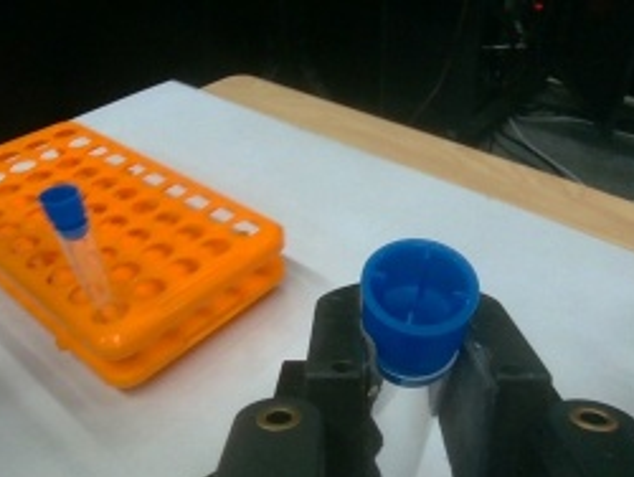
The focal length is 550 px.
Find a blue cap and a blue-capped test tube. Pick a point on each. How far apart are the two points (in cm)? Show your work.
Blue cap: at (419, 277), depth ≈ 9.3 cm
Blue-capped test tube: at (59, 199), depth ≈ 22.3 cm
Gap across the image ≈ 13.5 cm
Depth gap = 22.3 − 9.3 = 13.0 cm
Straight-line distance = √(gap across the image² + depth gap²) = √(13.5² + 13.0²) = 18.7 cm
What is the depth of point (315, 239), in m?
0.39
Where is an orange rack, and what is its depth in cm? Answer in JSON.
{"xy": [191, 247], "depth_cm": 30.9}
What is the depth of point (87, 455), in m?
0.27
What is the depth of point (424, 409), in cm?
9.6
